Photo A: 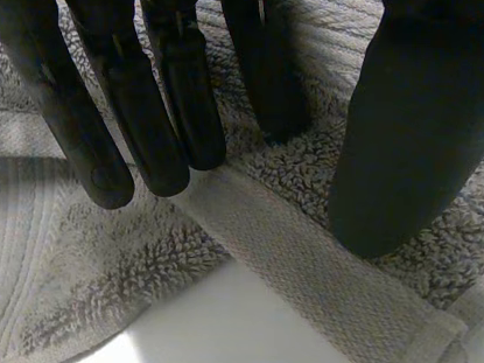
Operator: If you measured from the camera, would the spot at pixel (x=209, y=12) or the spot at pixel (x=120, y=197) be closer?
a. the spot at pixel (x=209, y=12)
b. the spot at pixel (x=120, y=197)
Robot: b
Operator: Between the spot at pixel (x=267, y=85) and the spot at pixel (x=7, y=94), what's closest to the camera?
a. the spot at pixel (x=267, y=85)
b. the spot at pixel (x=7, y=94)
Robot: a
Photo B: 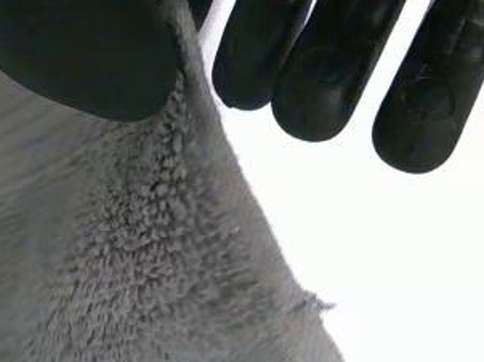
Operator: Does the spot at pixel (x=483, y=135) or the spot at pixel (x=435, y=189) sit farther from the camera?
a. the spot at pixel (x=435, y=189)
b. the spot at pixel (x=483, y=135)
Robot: b
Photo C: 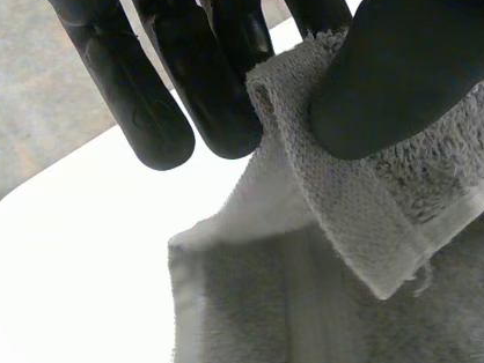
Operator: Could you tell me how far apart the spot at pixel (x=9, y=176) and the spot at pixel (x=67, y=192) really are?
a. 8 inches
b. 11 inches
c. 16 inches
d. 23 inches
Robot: a
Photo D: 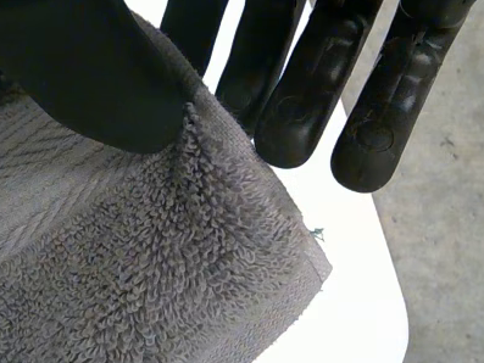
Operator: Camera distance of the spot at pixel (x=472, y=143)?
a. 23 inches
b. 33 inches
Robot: a
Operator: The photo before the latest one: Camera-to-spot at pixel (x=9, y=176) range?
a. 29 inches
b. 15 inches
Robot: a
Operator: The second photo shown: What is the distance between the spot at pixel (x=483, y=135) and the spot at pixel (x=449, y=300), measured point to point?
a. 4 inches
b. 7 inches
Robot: b
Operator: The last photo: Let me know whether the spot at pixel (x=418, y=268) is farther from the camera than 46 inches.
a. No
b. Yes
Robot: a
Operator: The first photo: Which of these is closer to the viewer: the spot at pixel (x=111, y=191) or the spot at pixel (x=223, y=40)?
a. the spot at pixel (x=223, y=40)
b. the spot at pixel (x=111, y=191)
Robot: b
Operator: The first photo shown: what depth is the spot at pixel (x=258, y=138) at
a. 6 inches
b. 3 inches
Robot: a
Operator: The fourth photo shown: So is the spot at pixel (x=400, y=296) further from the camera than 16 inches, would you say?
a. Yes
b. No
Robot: a
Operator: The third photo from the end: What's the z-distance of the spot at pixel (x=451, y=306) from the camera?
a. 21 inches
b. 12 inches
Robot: a
